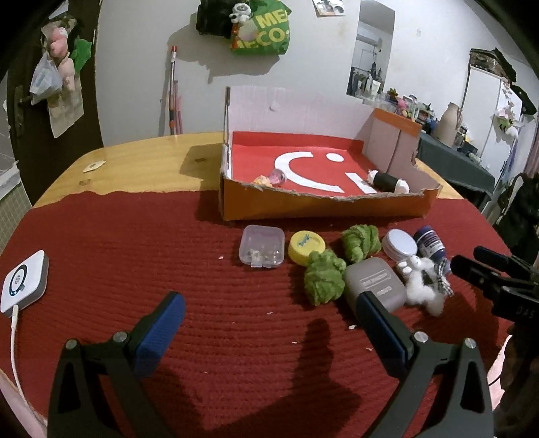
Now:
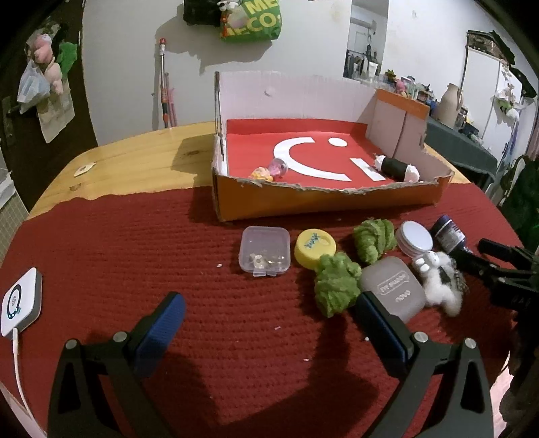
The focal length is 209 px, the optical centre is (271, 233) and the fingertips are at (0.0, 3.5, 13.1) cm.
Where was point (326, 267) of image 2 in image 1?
[315, 261]
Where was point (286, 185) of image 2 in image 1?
[283, 190]
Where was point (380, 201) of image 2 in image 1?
[369, 211]
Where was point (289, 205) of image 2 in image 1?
[286, 209]
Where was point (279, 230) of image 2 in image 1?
[275, 230]
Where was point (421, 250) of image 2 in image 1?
[405, 254]
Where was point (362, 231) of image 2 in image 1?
[350, 234]
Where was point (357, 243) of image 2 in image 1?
[344, 244]
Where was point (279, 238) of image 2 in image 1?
[275, 236]
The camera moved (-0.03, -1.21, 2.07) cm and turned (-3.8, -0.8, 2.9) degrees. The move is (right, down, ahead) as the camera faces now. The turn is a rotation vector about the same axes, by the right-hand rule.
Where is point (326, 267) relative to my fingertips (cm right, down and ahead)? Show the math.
Match in image 1: (315, 261)
Lens distortion: small
Corrected for the turn = (315, 261) rotated by (3.8, 0.8, -2.9) degrees = (319, 245)
Parallax in y = 245 - 267 = -22 px
Pixels from centre = 245 - 233 = 12 px
Depth = (focal length * move down - pixels from centre * move ahead) / parallax = (209 * (-1.21) - 12 * 2.07) / (-22) = (-252.89 - 24.84) / (-22) = -277.73 / (-22) = 12.6 cm
Right of the camera: about 3.5 cm
Down from the camera: about 2.1 cm
Offset = (right, down, depth) - fingertips = (3.5, 2.1, 12.6) - (0.0, 3.5, 13.1) = (3.5, -1.4, -0.5) cm
Between the fingers? maybe
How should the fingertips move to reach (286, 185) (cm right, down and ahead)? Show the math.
Match in image 1: (283, 190)
Lens distortion: small
Corrected for the turn = (283, 190) rotated by (3.8, 0.8, -2.9) degrees = (284, 175)
Parallax in y = 175 - 185 = -10 px
Pixels from centre = 175 - 233 = -58 px
Depth = (focal length * move down - pixels from centre * move ahead) / parallax = (209 * (-1.21) - (-58) * 2.07) / (-10) = (-252.89 - (-120.06)) / (-10) = -132.83 / (-10) = 13.3 cm
Right of the camera: about 1.0 cm
Down from the camera: about -3.2 cm
Offset = (right, down, depth) - fingertips = (1.0, -3.2, 13.3) - (0.0, 3.5, 13.1) = (1.0, -6.7, 0.2) cm
Between the fingers? no
